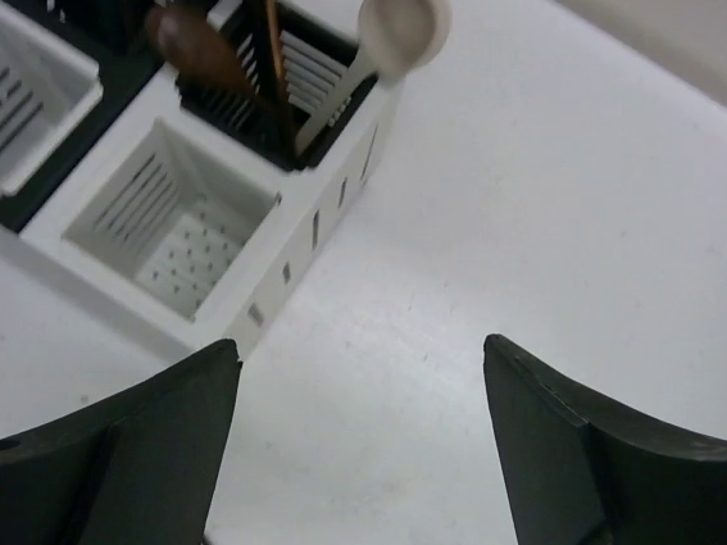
What is the distance between the camera and pixel [523, 225]? Report lengths in centimeters. -> 41.2
Need depth of pixel [580, 217] from the camera. Report lengths in centimeters. -> 42.0
How far does the spoon at [399, 23] sit from pixel [405, 299]? Report lengths in centimeters. -> 19.6
Checking: how far is the spoon at [399, 23] from my camera right now? Report lengths in centimeters. -> 26.0
Is pixel [713, 10] farther from the camera than pixel [140, 275], or is it the other way around? -> pixel [713, 10]
What is the Euclidean distance between pixel [123, 251] and pixel [589, 464]? Report lengths in centimeters. -> 30.1
